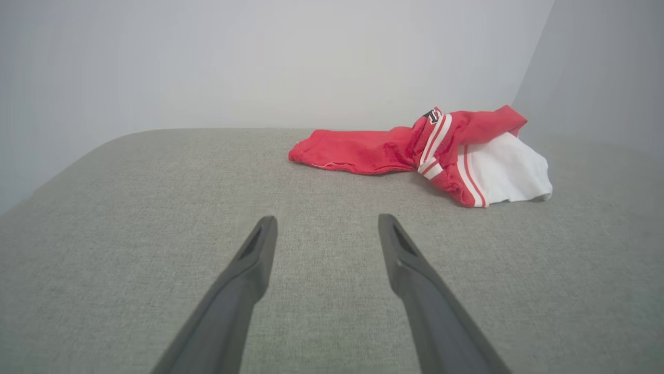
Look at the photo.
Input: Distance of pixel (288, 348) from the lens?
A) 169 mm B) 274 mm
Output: A)
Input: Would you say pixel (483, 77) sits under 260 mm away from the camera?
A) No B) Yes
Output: A)
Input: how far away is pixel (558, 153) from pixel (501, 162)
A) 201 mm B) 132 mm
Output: A)
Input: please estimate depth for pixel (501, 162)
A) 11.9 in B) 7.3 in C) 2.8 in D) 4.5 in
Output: A)
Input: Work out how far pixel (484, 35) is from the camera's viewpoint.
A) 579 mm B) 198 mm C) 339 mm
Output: A)
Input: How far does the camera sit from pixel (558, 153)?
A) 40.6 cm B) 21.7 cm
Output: A)
